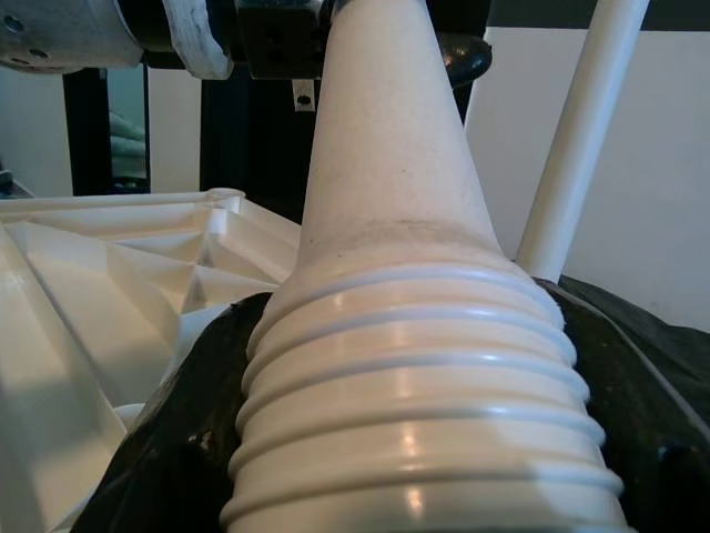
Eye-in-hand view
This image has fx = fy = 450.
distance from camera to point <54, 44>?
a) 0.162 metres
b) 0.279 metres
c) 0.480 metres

a

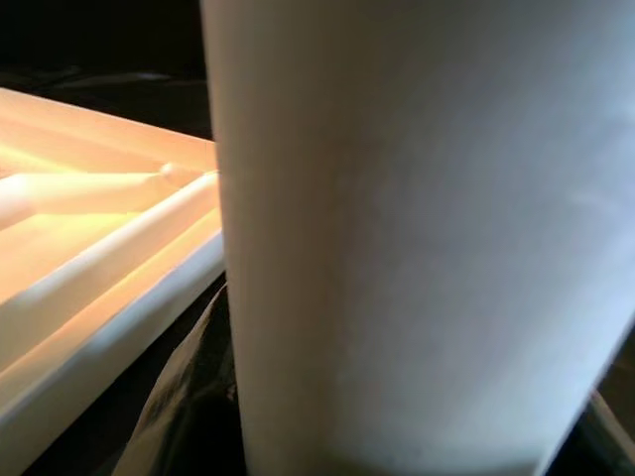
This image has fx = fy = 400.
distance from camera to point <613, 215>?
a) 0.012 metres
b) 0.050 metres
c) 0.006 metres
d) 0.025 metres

b

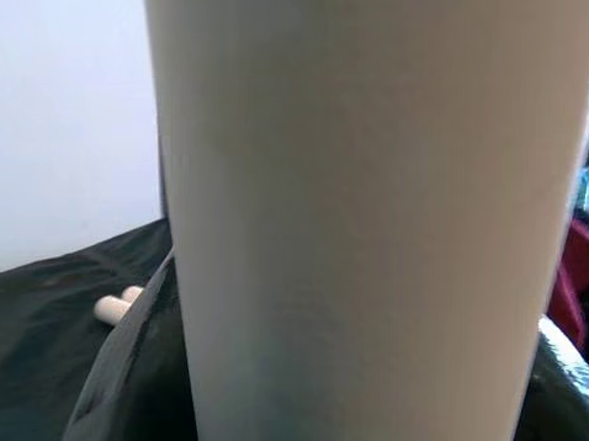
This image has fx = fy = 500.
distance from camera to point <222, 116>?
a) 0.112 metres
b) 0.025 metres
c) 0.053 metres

c

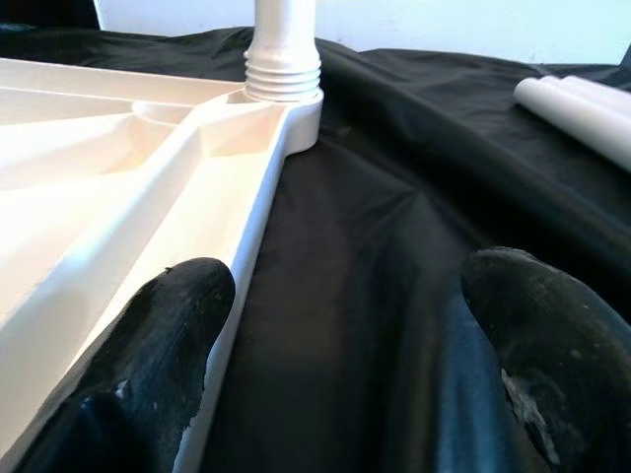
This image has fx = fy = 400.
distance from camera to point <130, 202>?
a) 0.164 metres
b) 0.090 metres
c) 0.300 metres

a

